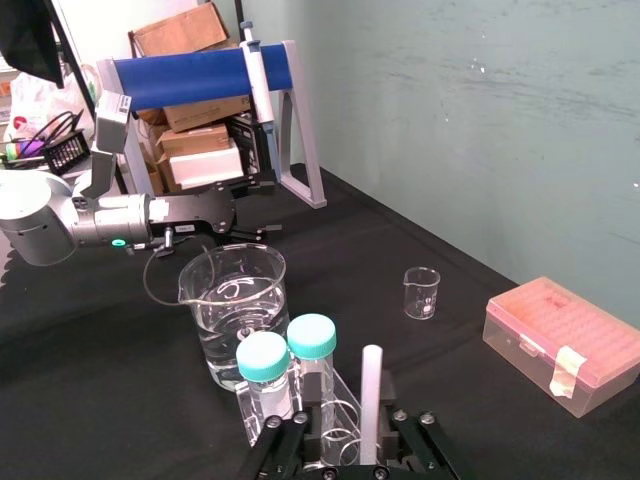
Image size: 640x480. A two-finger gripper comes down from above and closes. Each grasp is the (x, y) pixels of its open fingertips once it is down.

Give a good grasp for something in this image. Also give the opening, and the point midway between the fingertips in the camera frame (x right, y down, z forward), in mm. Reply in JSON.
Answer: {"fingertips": [[394, 293], [446, 299]], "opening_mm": 61, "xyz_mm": [114, 59, 464]}

